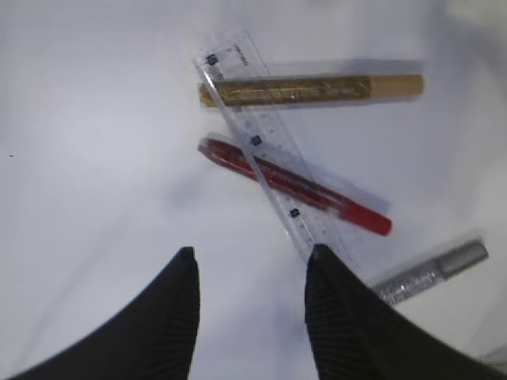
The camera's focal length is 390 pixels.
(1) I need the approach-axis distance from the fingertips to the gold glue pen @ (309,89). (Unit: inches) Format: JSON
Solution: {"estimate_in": 5.0}
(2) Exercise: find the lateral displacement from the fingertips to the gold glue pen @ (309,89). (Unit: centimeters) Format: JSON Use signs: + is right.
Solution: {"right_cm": 3.6}
